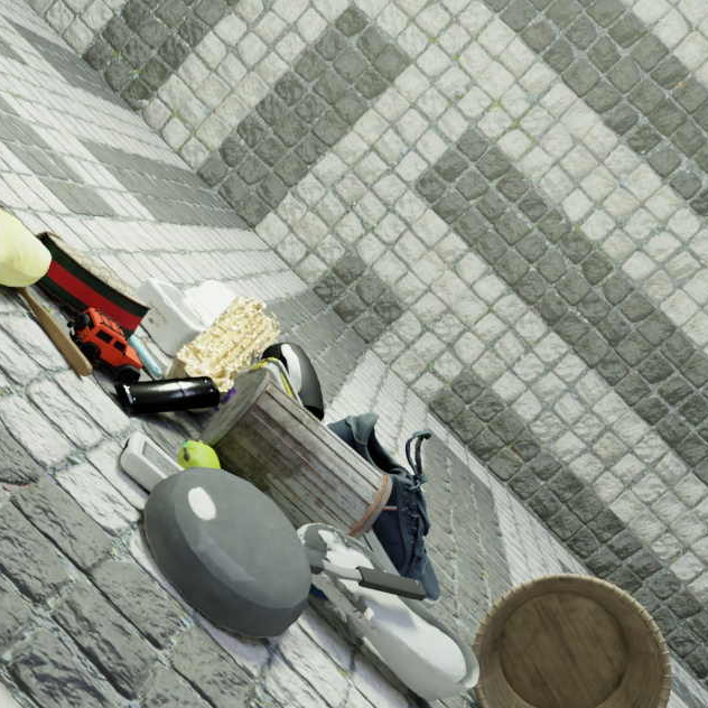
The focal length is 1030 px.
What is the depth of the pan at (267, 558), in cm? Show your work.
Opposite edges: (198, 467), (420, 599)
Physical span across the line of sight ≈ 24.9 cm
Apparent span = √((420 - 198)² + (599 - 467)²) = 258 px
Depth = focal length × physical span / apparent span = 1030 × 24.9 / 258 = 99.4 cm
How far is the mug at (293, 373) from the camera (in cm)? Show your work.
Opposite edges: (262, 352), (324, 414)
Physical span across the line of sight ≈ 11.2 cm
Apparent span = √((324 - 262)² + (414 - 352)²) = 88 px
Depth = focal length × physical span / apparent span = 1030 × 11.2 / 88 = 131.1 cm
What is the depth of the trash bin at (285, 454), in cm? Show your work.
Opposite edges: (227, 402), (369, 530)
Physical span across the line of sight ≈ 21.8 cm
Apparent span = √((369 - 227)² + (530 - 402)²) = 191 px
Depth = focal length × physical span / apparent span = 1030 × 21.8 / 191 = 117.6 cm
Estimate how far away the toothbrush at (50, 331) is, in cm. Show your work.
Opposite edges: (21, 287), (88, 375)
Physical span across the line of sight ≈ 11.8 cm
Apparent span = √((88 - 21)² + (375 - 287)²) = 111 px
Depth = focal length × physical span / apparent span = 1030 × 11.8 / 111 = 109.5 cm
